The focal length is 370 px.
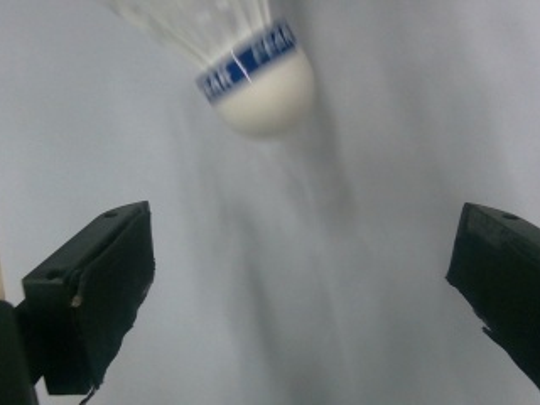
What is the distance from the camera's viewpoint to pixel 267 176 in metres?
0.161

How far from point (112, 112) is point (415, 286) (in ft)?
0.504

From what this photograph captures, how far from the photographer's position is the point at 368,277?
15.9cm

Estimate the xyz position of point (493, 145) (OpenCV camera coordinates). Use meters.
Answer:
(0.101, -0.025, 0.166)

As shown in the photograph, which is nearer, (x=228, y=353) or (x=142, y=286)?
(x=142, y=286)

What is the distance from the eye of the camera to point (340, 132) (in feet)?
0.539

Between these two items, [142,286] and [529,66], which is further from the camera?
[529,66]

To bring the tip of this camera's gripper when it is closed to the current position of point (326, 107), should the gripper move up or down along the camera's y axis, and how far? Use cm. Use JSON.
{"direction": "up", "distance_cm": 4.9}

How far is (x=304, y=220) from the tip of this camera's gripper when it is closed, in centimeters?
4.8

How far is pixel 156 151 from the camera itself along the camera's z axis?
16.1 centimetres

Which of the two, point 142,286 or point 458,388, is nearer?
point 142,286

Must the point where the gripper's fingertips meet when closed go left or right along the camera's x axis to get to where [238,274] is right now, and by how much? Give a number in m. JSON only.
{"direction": "left", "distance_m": 0.020}

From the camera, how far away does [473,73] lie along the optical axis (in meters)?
0.169

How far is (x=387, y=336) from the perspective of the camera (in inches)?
6.16

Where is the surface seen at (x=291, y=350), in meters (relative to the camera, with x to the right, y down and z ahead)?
(0.009, 0.062, 0.155)

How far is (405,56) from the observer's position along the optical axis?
6.65 inches

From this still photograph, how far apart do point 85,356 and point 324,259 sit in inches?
4.36

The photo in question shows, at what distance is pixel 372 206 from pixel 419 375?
74mm

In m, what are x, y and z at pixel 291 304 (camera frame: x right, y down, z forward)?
(0.009, 0.044, 0.156)

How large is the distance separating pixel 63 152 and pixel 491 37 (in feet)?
0.664

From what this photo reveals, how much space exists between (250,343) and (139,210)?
0.092 m

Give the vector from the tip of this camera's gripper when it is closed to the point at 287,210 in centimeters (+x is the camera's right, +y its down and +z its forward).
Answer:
(0.1, -0.3, 4.8)

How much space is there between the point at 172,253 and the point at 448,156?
5.07 inches

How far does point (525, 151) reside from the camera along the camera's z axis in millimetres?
166

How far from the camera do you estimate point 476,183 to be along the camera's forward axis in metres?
0.164
